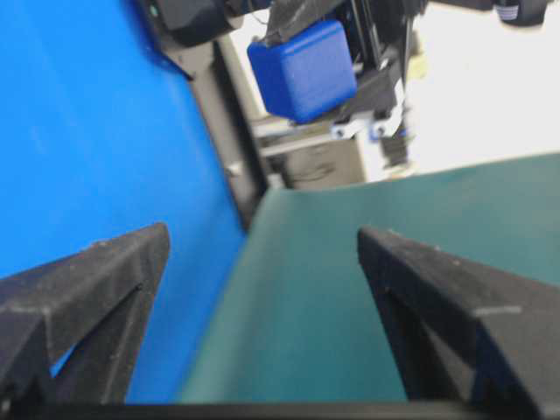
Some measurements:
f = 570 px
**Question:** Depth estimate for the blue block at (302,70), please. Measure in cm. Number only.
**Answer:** 27.8

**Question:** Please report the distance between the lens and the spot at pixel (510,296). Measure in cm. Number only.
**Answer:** 9.9

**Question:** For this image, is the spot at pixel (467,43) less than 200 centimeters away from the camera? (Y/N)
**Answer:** N

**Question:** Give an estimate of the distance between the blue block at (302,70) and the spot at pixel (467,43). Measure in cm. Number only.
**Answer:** 342.1

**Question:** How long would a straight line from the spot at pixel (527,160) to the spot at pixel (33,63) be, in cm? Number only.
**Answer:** 72.0

